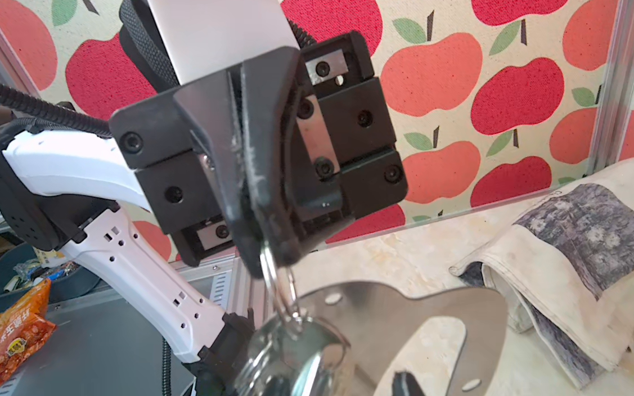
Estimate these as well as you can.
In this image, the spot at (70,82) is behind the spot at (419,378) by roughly 9cm.
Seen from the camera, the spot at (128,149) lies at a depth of 14cm.
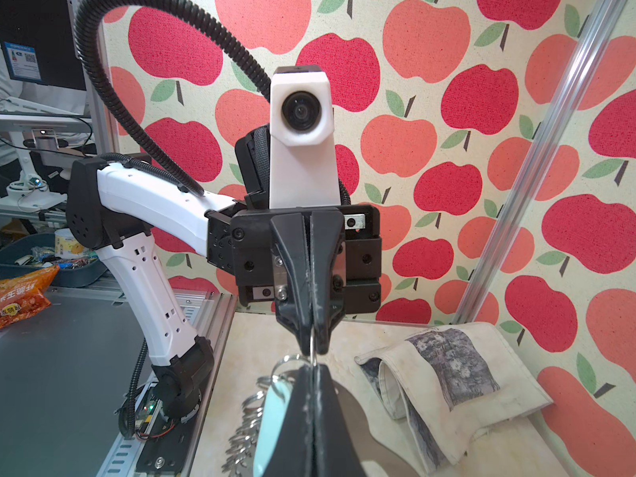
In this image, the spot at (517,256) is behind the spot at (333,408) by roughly 66cm.
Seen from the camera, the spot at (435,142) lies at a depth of 65cm.
